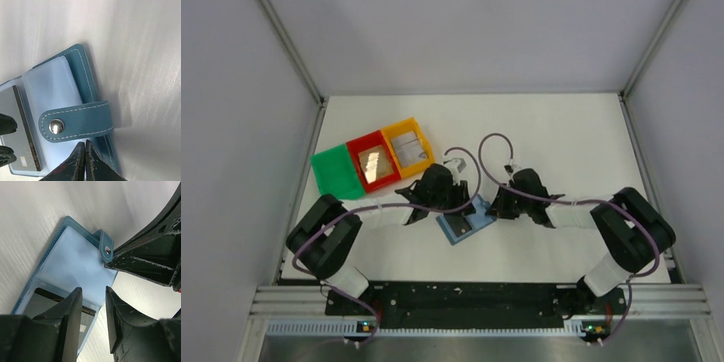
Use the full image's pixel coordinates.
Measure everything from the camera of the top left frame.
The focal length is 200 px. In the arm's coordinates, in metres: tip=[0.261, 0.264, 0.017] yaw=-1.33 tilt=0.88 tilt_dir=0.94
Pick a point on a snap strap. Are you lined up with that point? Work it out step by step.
Snap strap: at (78, 125)
Where the gripper would land, going straight down: (91, 143)
Offset right in the picture ≈ 0.008 m (as if seen from straight overhead; perspective puts the point's pixel left of the landing spot)
Offset up in the picture ≈ 0.022 m
Picture right, in the arm's axes = (cos(yaw), sin(yaw)) = (cos(-1.33), sin(-1.33)) = (0.238, -0.971)
Picture up, in the arm's axes = (-sin(yaw), cos(yaw)) = (0.971, 0.238)
Move = offset right · picture right + offset up · picture up = 0.008 · (0.238, -0.971) + 0.022 · (0.971, 0.238) = (0.023, -0.003) m
Goal = tip + move = (0.261, 0.264) + (0.023, -0.003) = (0.284, 0.261) m
Length of the move = √(0.023² + (-0.003)²) = 0.023 m
Lined up (within 0.02 m)? 0.023 ≥ 0.02, so no
